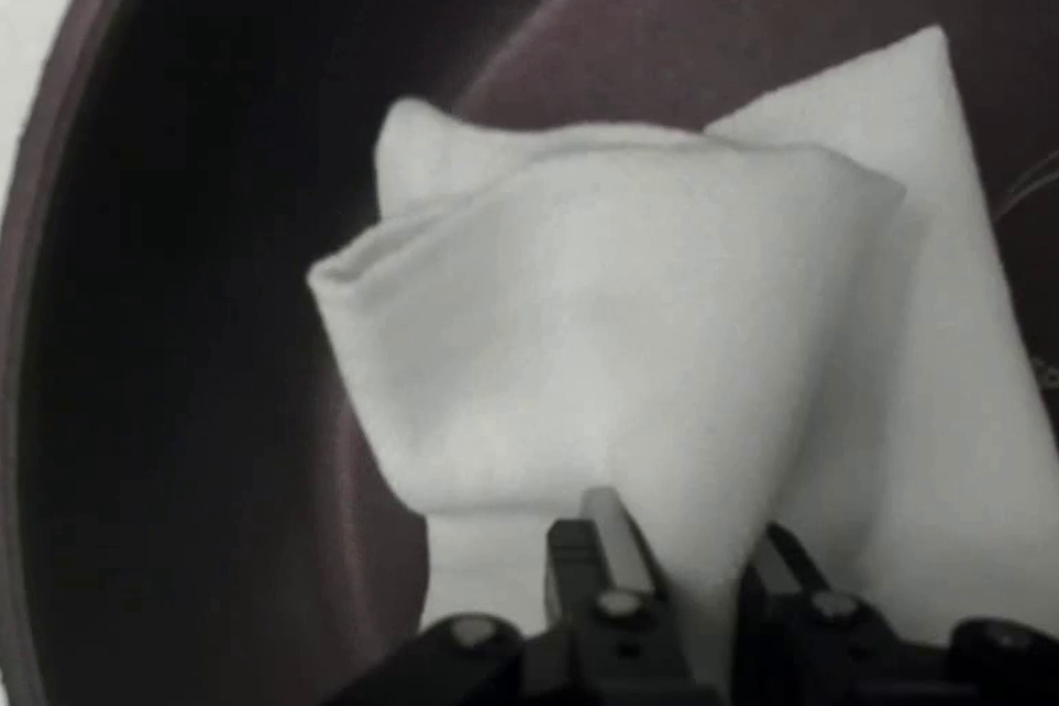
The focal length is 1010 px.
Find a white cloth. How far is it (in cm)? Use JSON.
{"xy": [678, 317], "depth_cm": 14.9}
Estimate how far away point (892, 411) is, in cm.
16.3
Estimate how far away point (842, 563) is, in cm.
16.6
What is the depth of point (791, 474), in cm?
16.2
